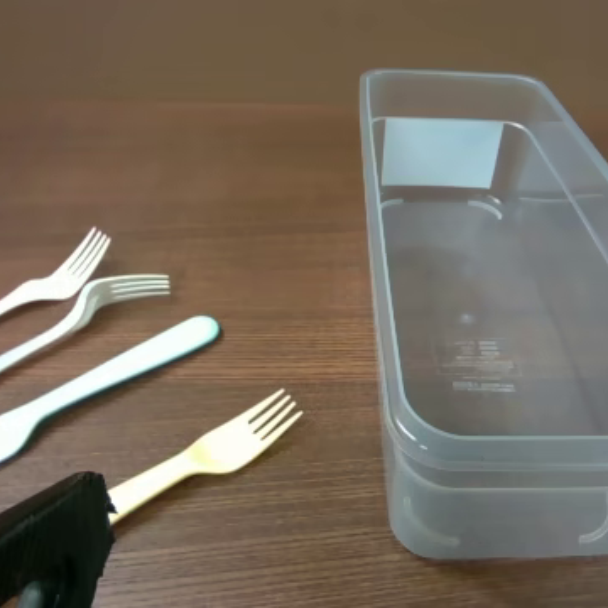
How far in the gripper's pointing direction does the white fork seen at (53, 287) lie beyond the fingertips? Give it in cm.
23.7 centimetres.

what is distance of the container seen at (570, 377) to the camera
Give it in cm.
31.4 centimetres.

Is the white fork seen at (53, 287) rightward of where the gripper currently is?
No.

How far across, left or right, is the container seen at (570, 377) from the jaws? Give it in cm.
Right 11.1 centimetres.

